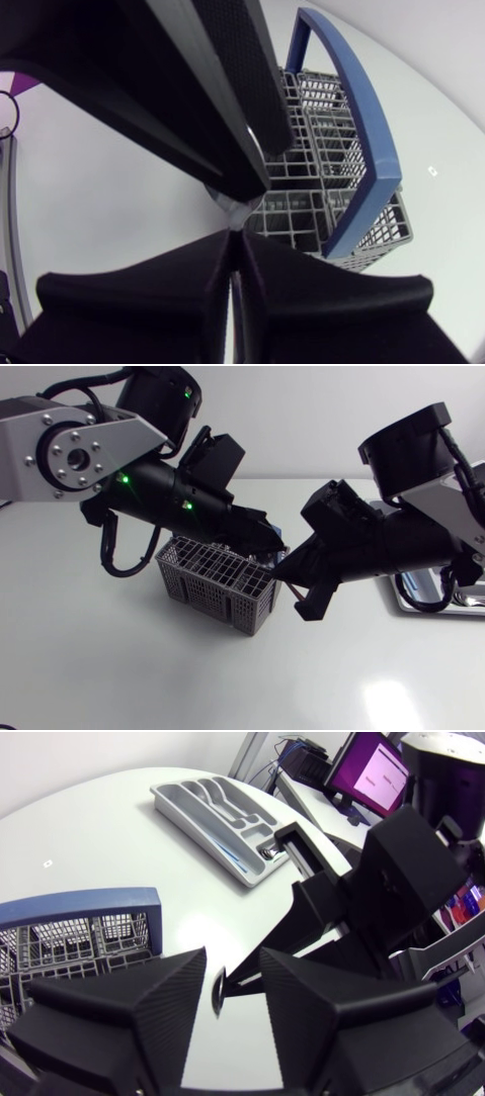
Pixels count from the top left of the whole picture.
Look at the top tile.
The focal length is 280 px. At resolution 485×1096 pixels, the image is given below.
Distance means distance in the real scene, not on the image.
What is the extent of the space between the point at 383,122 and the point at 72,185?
1.265 feet

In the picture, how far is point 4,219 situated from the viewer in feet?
0.89

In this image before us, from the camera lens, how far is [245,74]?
92 mm

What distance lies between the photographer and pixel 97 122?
0.42 metres

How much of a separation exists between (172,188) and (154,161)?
5.4 centimetres

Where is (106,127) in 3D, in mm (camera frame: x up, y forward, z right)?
(86, 410, -222)

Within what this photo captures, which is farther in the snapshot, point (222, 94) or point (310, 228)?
point (310, 228)

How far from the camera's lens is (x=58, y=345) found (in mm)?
34

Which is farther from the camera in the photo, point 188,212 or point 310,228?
point 188,212

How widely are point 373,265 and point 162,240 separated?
256 millimetres

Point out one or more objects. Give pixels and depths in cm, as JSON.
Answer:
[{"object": "blue handle", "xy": [371, 115], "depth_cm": 13.7}]

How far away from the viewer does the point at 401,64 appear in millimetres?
574

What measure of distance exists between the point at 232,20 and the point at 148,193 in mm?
300

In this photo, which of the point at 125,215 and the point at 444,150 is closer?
the point at 125,215

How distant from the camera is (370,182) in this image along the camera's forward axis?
0.13 meters

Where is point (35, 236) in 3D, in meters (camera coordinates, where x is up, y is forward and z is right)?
(-0.080, 0.299, -0.281)

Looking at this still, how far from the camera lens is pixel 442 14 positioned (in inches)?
16.82

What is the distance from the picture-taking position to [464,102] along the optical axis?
1.610ft
